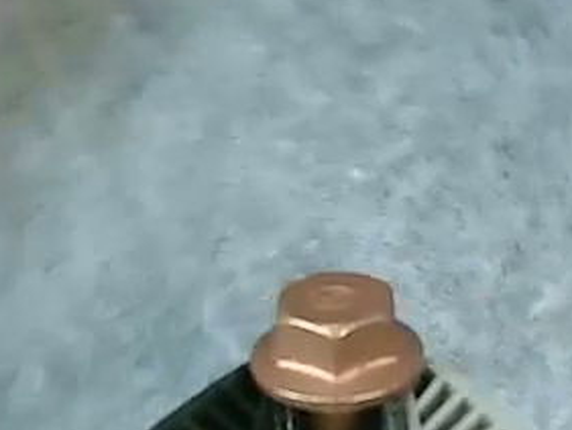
In the real scene, point (493,135) and point (507,280) are separated by 28 mm, point to point.
A string stretched from point (501,337) to point (269,155) would measure 58 mm.
From the viewpoint of this photo, point (269,155) is 182 mm away.
Relative to the camera, point (493,135) sits at a depth of 168 mm.
Point (501,337) sits 177 mm from the camera.
As the crow flies, point (255,13) to point (163,13) is 18 mm.
